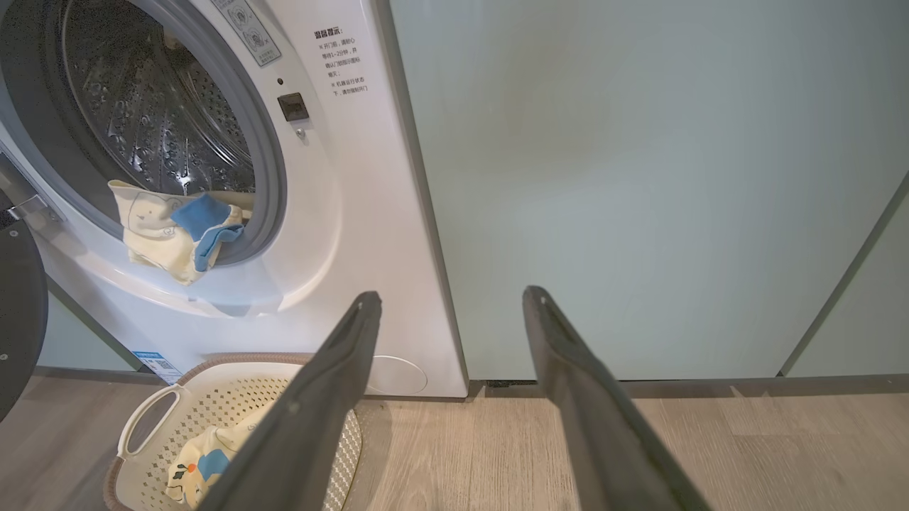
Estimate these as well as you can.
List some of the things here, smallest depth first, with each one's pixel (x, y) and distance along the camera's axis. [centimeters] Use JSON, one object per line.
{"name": "white washing machine", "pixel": [292, 106], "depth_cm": 31.1}
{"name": "cream and blue cloth", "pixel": [183, 236], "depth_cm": 42.0}
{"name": "cream and blue cloth", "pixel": [202, 460], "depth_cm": 45.2}
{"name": "white laundry basket", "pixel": [220, 392], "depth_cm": 56.9}

